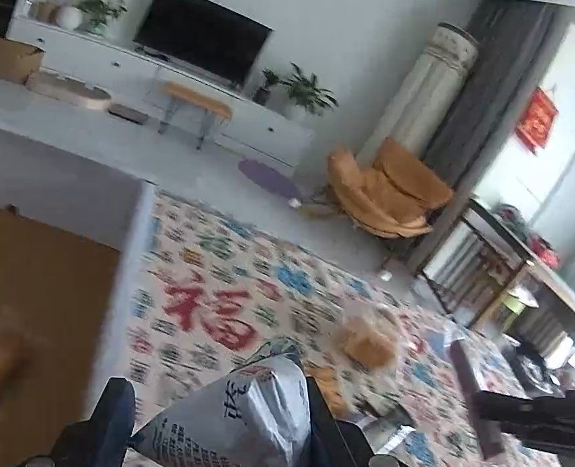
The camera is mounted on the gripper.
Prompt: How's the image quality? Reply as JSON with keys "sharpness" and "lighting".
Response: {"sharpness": "blurry", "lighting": "daylight"}

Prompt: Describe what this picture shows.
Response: A blurry, tilted view over a patterned table surface with assorted items on it, with a living room containing a chair, a dark screen and potted plants behind.

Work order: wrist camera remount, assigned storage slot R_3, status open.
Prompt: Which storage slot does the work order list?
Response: The work order lists storage slot R_3.

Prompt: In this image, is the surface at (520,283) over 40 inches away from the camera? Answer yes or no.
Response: yes

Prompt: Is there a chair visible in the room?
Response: Yes, there's a tan-orange chair in the background.

